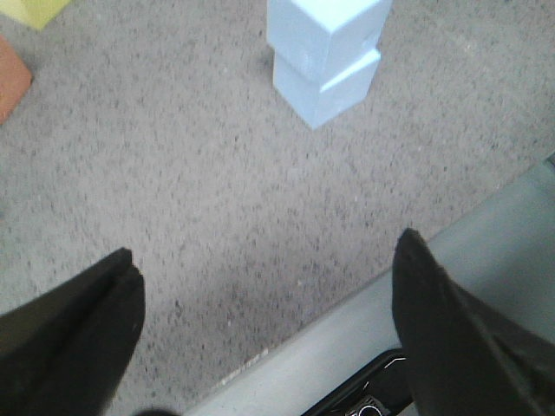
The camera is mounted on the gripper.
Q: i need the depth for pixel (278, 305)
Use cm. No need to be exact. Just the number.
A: 31
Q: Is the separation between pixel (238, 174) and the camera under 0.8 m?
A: Yes.
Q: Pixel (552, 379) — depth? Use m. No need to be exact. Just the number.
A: 0.06
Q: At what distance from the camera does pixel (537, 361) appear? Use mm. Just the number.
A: 67
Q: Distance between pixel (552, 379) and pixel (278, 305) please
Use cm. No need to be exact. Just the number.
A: 25
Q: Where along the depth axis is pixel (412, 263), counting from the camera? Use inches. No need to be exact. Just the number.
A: 4
